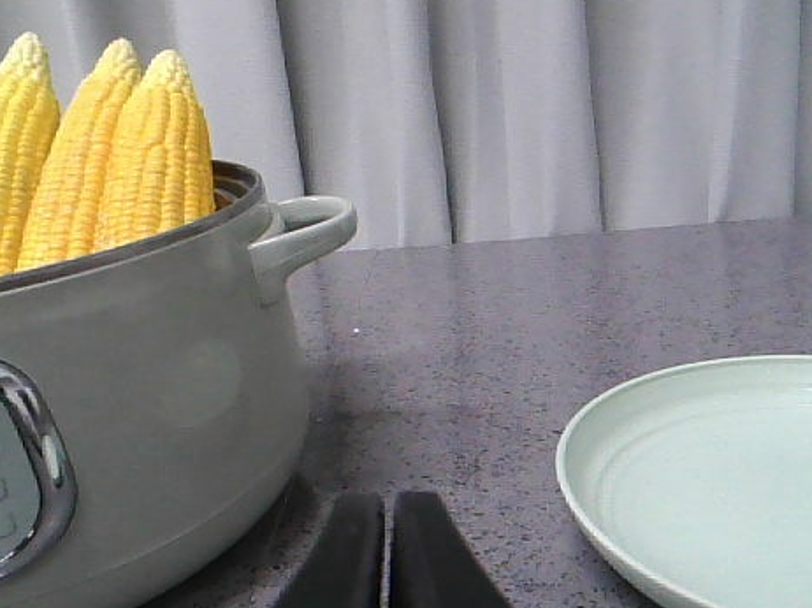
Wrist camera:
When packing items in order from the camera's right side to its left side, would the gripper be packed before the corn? Yes
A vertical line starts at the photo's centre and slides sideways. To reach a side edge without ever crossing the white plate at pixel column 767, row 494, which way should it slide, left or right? Left
